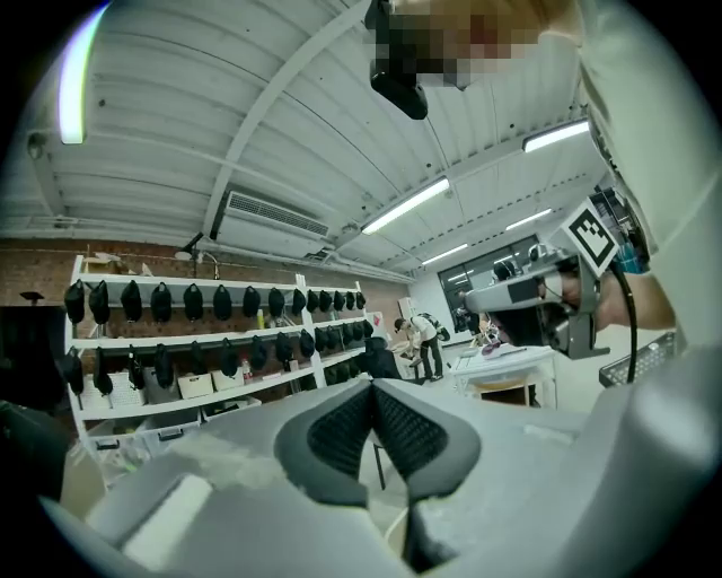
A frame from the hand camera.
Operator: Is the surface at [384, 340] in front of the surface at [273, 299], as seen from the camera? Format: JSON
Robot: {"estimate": false}
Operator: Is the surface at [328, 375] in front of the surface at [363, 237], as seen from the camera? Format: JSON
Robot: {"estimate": true}
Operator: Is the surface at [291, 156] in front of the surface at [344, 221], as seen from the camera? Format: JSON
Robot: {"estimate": true}
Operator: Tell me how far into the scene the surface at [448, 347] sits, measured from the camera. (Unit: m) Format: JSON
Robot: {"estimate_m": 4.62}
